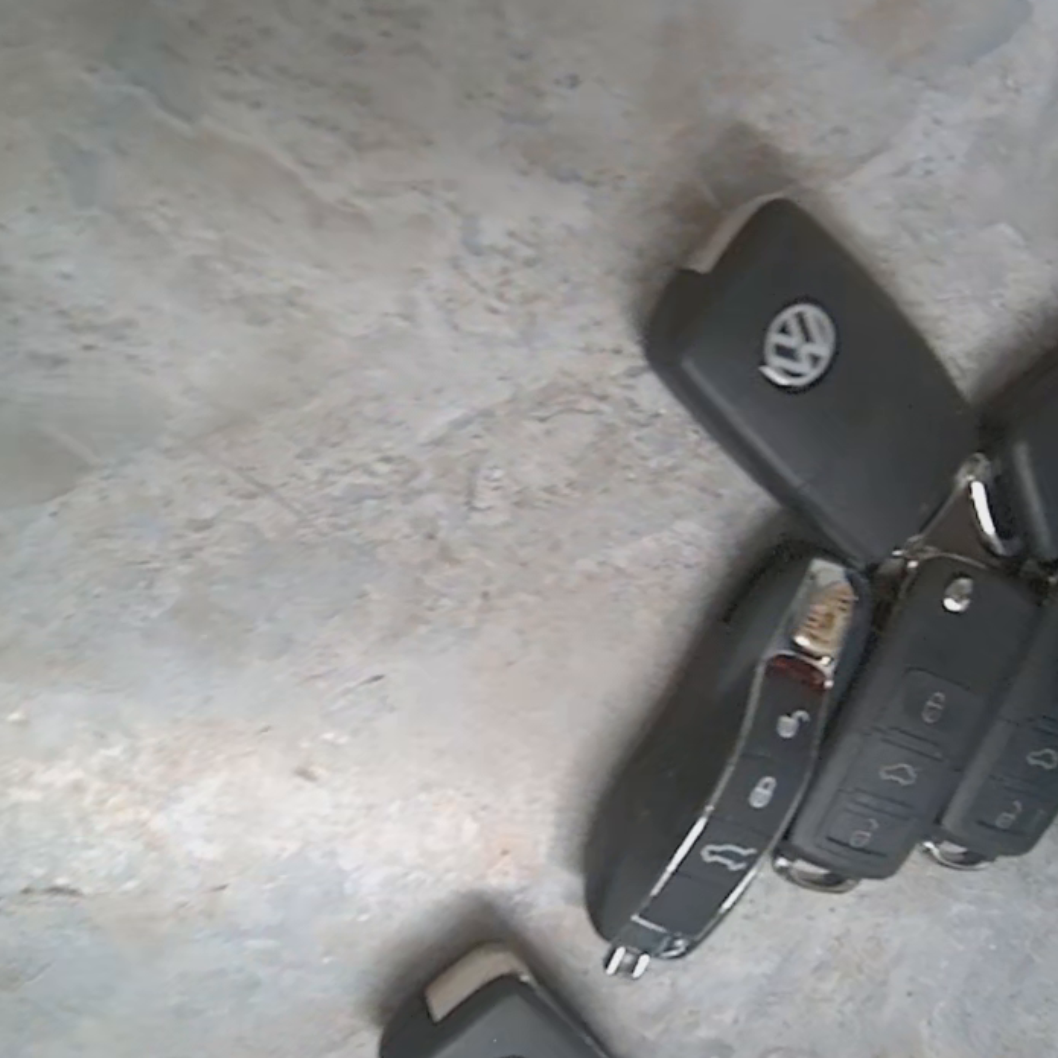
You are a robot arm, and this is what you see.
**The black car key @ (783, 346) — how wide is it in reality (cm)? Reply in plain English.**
Looks like 3.4 cm.

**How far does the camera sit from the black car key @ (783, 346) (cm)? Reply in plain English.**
It's about 15.7 cm away.

